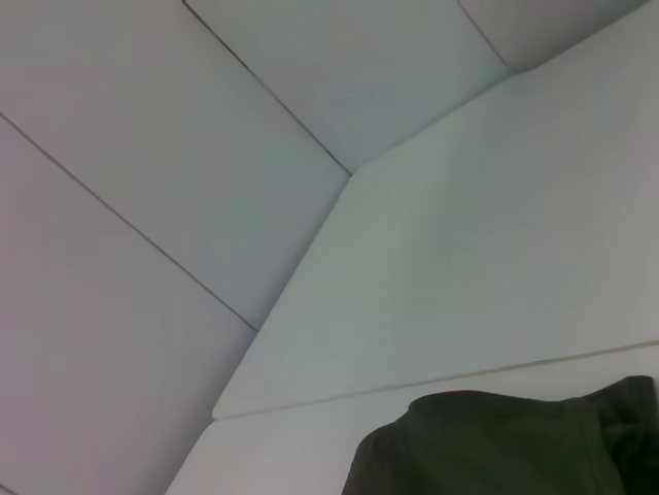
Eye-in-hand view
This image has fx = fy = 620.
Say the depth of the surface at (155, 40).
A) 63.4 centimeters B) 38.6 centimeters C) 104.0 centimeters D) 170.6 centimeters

C

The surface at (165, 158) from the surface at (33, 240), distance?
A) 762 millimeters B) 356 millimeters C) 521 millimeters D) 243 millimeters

D

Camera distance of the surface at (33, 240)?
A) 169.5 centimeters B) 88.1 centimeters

B

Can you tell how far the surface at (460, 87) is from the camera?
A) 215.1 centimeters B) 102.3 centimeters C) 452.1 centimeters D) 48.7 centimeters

B

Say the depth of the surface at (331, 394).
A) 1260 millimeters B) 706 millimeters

B

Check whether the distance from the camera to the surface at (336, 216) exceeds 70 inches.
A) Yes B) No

B

